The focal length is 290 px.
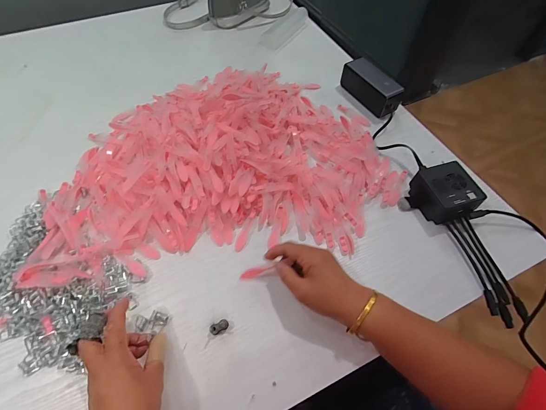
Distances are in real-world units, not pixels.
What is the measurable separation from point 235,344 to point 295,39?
27.39 inches

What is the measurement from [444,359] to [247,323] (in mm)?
227

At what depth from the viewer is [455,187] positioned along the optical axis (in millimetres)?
427

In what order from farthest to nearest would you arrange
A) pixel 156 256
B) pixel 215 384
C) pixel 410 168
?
1. pixel 410 168
2. pixel 156 256
3. pixel 215 384

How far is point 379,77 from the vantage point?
0.563 metres

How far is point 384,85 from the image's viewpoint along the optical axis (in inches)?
21.42

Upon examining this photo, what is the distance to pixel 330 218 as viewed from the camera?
17.55 inches

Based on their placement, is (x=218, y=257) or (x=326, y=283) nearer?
(x=326, y=283)

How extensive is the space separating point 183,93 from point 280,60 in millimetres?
267

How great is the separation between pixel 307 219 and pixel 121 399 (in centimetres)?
30.3

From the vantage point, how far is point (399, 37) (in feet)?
4.673

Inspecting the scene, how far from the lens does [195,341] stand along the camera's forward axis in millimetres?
364

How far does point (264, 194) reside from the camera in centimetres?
45.7

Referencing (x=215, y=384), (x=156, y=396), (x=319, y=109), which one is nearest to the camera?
(x=156, y=396)

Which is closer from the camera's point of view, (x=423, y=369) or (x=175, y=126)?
(x=423, y=369)

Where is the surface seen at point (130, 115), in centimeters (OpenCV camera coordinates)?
(-28.0, -17.5, 57.6)

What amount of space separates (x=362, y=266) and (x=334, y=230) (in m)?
0.065

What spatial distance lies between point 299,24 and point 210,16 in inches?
8.81

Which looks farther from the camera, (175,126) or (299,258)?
(175,126)

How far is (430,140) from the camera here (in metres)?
0.540

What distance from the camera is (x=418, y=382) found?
33.6 cm

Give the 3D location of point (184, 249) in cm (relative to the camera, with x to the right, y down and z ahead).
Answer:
(-12.8, 6.5, 42.5)

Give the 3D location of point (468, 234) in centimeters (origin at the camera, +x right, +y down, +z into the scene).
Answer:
(29.0, 4.3, 43.4)
